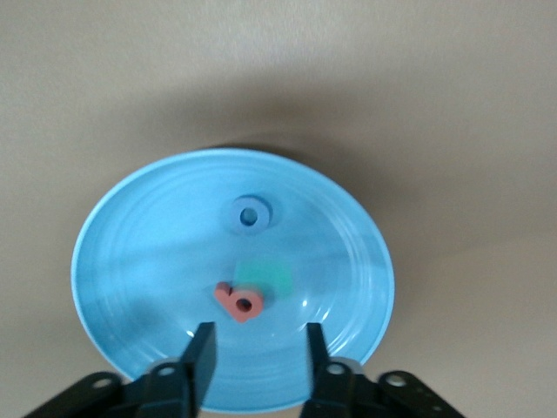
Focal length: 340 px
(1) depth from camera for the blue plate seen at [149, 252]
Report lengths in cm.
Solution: The blue plate seen at [149, 252] sits about 22 centimeters away.
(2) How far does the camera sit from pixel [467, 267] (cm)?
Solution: Roughly 23 centimeters.
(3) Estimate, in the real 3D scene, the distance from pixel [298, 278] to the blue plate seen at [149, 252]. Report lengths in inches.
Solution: 4 inches
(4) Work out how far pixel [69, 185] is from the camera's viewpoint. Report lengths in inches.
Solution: Somewhere near 8 inches.
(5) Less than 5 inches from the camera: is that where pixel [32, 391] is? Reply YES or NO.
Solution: NO
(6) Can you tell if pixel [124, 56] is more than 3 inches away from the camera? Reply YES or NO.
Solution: YES
